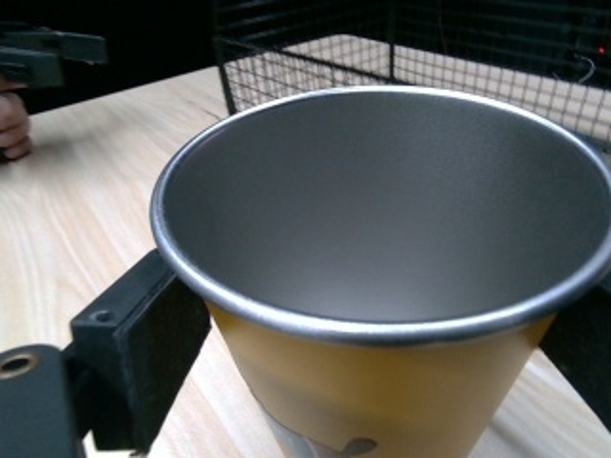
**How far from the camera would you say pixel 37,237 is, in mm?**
309 millimetres, roughly.

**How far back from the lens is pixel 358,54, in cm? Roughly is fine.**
The camera is 59 centimetres from pixel 358,54.

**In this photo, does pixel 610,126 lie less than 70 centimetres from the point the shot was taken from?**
yep

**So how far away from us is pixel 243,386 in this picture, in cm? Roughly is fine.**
The camera is 19 centimetres from pixel 243,386.

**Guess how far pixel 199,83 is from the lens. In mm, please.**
Its depth is about 566 millimetres.

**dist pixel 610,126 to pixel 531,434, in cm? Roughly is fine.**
I get 31 centimetres.

